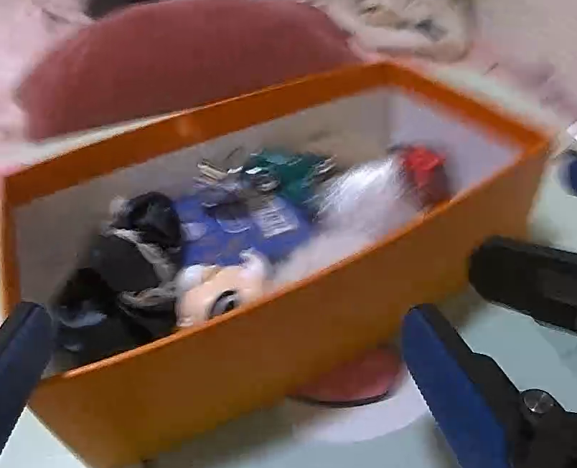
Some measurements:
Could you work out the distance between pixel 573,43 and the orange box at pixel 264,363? about 93.7 cm
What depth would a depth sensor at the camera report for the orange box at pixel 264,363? about 14.2 cm
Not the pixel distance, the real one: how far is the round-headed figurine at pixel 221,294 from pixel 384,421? about 7.8 cm
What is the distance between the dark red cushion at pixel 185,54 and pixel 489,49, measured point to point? about 79.8 cm
